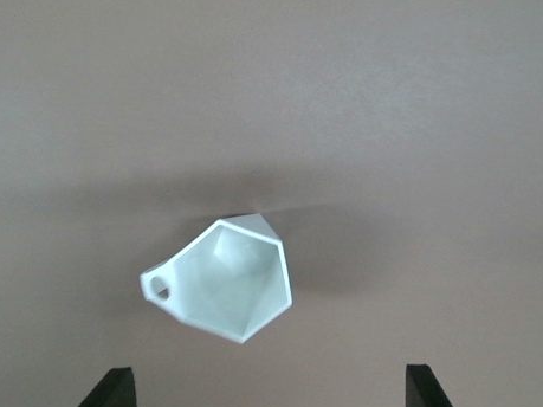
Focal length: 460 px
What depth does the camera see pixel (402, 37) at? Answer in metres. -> 0.373 m.
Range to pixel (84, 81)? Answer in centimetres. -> Close to 39.5 cm.
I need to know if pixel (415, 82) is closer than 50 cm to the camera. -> Yes.
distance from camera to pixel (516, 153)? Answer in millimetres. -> Its depth is about 379 mm.
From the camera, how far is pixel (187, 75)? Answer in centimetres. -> Depth: 39.0 cm.
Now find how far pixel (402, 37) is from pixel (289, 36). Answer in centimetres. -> That's roughly 9.4 cm.
